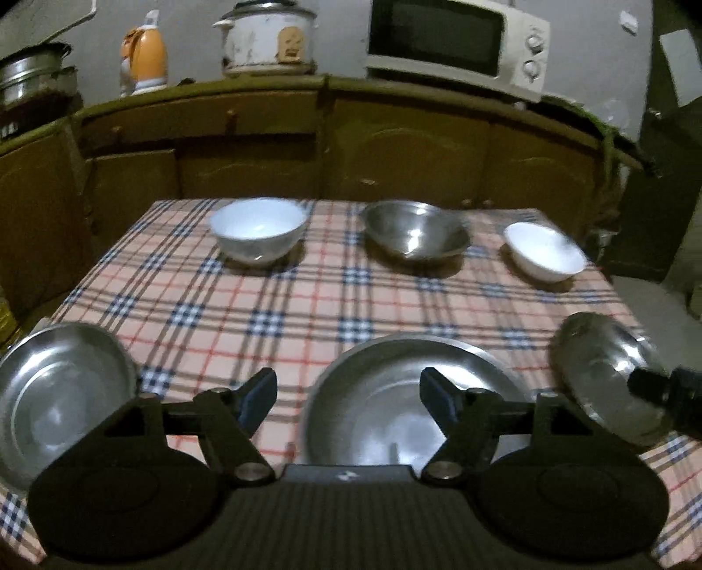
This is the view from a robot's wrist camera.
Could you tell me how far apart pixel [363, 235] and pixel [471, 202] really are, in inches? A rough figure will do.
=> 15 in
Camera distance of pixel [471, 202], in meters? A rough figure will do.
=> 0.73 m
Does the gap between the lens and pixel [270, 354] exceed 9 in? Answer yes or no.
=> yes
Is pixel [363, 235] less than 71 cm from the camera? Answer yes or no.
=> yes
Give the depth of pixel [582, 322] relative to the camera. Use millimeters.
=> 349 mm
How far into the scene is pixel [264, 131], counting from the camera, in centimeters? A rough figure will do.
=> 64 cm
